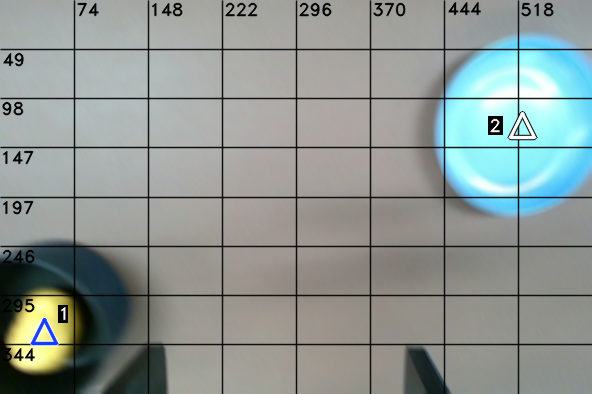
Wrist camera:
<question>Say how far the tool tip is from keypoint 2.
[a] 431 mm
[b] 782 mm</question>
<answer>a</answer>
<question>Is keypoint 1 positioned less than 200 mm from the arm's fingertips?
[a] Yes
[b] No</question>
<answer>b</answer>
